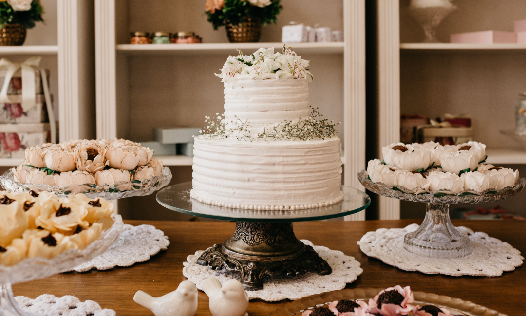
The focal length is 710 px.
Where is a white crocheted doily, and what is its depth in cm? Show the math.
Pixel: (287, 283)
Opposite edges: (187, 277), (362, 270)
Size in the image = √((362 - 187)² + (277 - 270)²) = 175 px
Real size ≈ 25.9 cm
Depth = focal length · real size / size in the image = 710 · 25.9 / 175 = 105.1 cm
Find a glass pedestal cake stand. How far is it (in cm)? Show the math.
Pixel: (262, 235)
Opposite edges: (158, 201), (366, 207)
Size in the image = √((366 - 158)² + (207 - 201)²) = 208 px
Real size ≈ 31.5 cm
Depth = focal length · real size / size in the image = 710 · 31.5 / 208 = 107.5 cm
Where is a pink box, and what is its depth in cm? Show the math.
Pixel: (484, 37)
Opposite edges: (450, 38), (516, 36)
Size in the image = √((516 - 450)² + (38 - 36)²) = 66 px
Real size ≈ 17.6 cm
Depth = focal length · real size / size in the image = 710 · 17.6 / 66 = 189.3 cm
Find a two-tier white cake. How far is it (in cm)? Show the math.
Pixel: (267, 139)
Opposite edges: (262, 48), (270, 209)
Size in the image = √((270 - 262)² + (209 - 48)²) = 161 px
Real size ≈ 25.0 cm
Depth = focal length · real size / size in the image = 710 · 25.0 / 161 = 110.2 cm
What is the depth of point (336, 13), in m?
2.085
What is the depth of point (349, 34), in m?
1.818
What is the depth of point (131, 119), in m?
2.116
